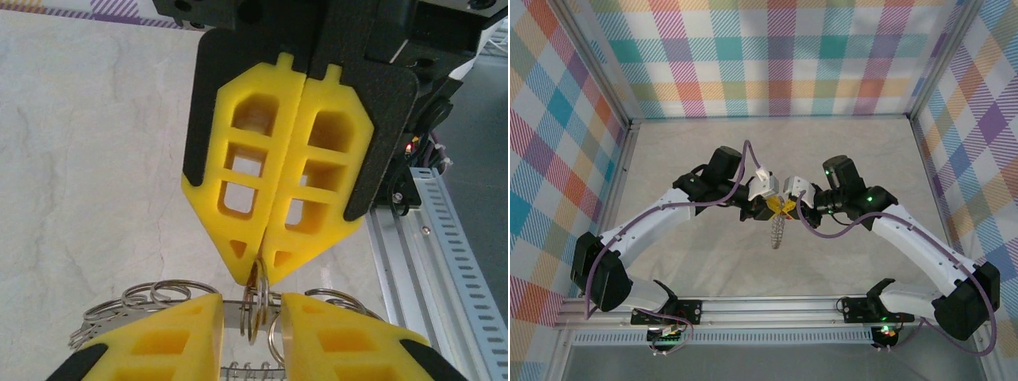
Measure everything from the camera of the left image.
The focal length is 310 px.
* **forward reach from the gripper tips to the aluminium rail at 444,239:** 0.248 m
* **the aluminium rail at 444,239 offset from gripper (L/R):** right: 0.241 m
